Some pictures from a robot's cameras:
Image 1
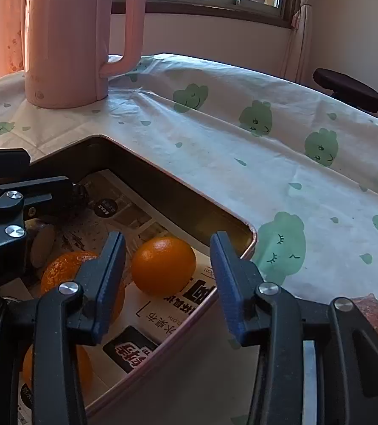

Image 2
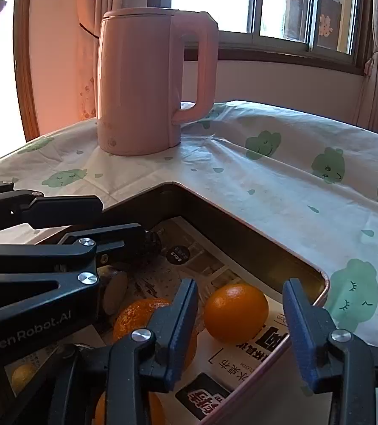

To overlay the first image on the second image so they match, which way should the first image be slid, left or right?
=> Right.
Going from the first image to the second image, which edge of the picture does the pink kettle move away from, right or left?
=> Left.
